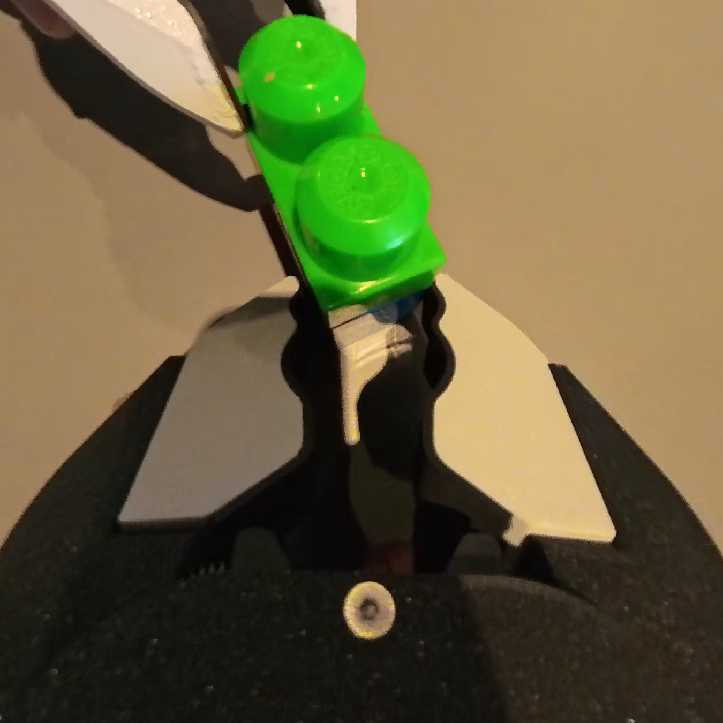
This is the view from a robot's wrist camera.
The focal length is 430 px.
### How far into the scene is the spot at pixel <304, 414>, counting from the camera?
The estimated depth of the spot at pixel <304, 414> from the camera is 8 cm.

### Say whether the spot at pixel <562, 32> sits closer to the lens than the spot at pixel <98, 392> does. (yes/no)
No

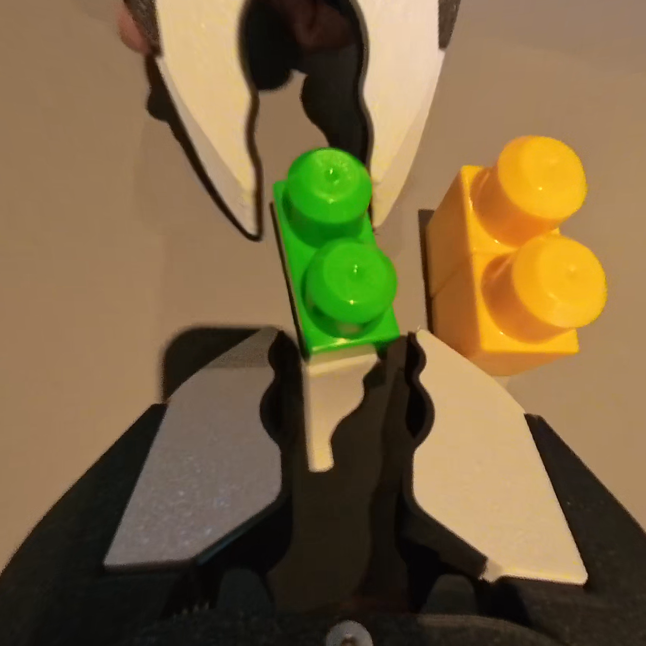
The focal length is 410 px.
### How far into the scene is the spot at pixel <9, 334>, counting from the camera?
The estimated depth of the spot at pixel <9, 334> from the camera is 14 cm.

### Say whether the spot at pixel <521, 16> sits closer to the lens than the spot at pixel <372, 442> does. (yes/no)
No

